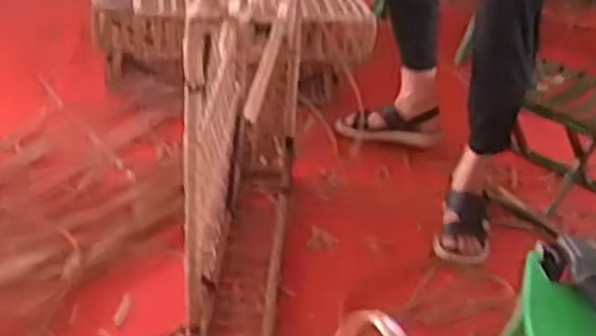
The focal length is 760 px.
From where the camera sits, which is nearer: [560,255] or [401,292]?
[560,255]

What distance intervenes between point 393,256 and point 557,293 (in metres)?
0.551

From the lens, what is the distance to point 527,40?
1.494 metres

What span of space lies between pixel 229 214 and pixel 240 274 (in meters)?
0.186

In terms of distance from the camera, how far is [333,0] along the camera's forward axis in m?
2.136

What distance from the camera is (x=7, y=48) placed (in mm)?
2338

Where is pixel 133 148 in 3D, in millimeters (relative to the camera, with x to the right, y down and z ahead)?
(-425, -50, 1957)

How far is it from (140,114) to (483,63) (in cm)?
91.3

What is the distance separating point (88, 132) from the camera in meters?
1.984

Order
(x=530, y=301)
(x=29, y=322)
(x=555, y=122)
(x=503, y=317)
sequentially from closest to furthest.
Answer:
(x=530, y=301)
(x=29, y=322)
(x=503, y=317)
(x=555, y=122)

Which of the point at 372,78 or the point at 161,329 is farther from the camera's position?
the point at 372,78

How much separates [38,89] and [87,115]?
19.2 cm

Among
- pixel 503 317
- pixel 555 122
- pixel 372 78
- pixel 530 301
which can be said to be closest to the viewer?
pixel 530 301

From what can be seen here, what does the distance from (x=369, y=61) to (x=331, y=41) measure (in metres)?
0.118

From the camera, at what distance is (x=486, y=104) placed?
5.259 ft

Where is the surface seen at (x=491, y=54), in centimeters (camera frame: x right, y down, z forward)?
(38.9, -22.9, 153.8)

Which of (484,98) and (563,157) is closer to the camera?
(484,98)

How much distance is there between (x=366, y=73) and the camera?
2067 millimetres

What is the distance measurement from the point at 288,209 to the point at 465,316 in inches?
17.44

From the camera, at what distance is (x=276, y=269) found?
1.546 metres

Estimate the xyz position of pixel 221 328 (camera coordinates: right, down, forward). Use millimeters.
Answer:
(-141, 294, 1423)

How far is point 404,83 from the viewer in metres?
1.970

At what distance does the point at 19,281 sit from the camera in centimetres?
142.2
